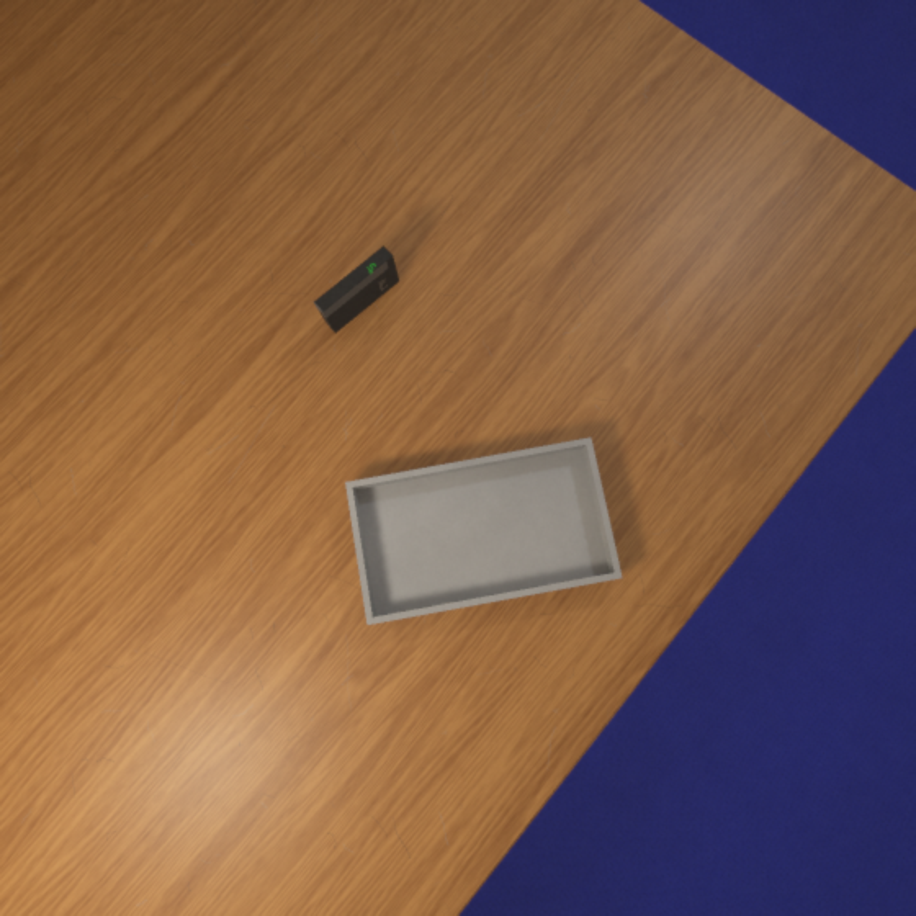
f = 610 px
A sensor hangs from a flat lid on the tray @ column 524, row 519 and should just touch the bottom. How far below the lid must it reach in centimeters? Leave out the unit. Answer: 1.5
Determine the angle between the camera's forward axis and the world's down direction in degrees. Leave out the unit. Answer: 9
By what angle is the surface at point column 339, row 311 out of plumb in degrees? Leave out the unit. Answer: 1
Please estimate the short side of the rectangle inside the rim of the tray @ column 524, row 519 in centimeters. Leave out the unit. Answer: 8.6
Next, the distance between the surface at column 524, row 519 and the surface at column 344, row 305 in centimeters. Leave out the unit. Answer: 19.3
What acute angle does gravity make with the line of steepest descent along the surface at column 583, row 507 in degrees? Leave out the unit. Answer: 90
